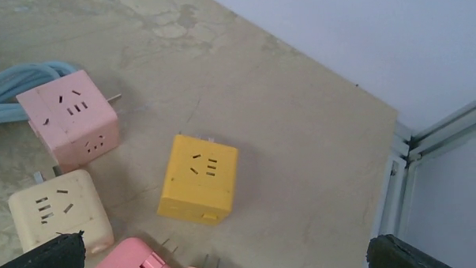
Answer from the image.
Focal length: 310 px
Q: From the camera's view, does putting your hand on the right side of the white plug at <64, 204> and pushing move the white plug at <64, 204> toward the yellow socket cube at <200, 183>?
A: No.
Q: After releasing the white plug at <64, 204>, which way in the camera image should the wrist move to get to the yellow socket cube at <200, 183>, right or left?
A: Right.
